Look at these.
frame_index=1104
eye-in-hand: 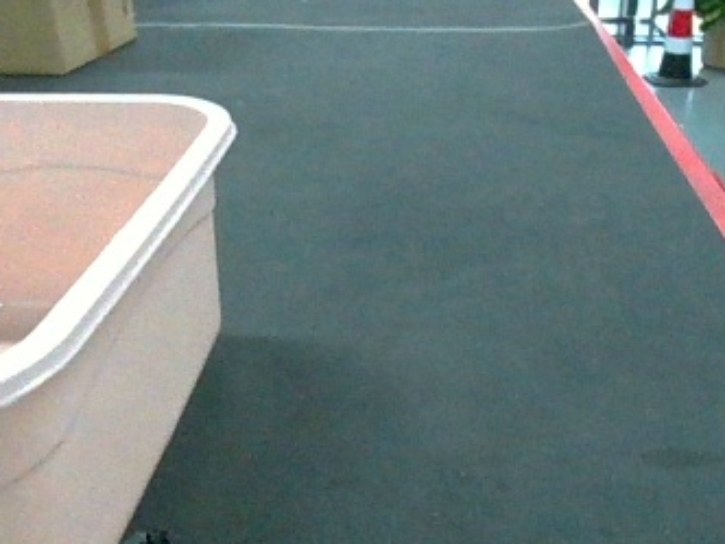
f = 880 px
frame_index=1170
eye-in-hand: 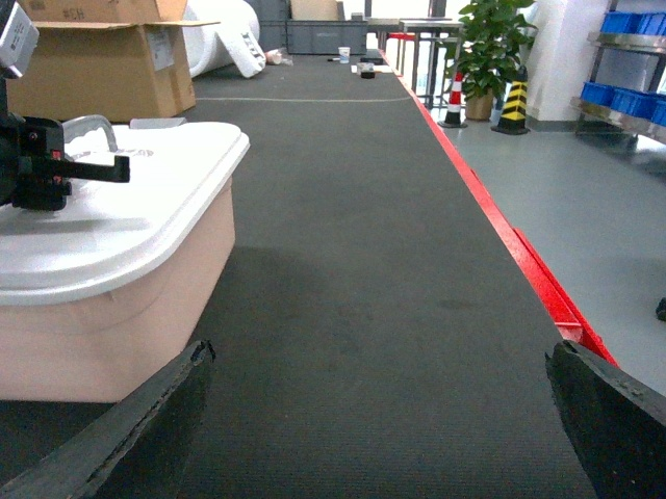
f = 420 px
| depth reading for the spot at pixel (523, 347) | 40.8 centimeters |
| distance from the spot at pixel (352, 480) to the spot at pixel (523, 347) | 21.6 centimeters |
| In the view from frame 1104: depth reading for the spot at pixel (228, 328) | 59.7 centimeters |
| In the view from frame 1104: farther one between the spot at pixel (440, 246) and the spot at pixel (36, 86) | The spot at pixel (36, 86) |
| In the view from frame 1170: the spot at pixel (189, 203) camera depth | 32.8 centimeters |
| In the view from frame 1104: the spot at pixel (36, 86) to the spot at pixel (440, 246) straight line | 72.8 centimeters |
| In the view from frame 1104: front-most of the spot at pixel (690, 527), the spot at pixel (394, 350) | The spot at pixel (690, 527) |
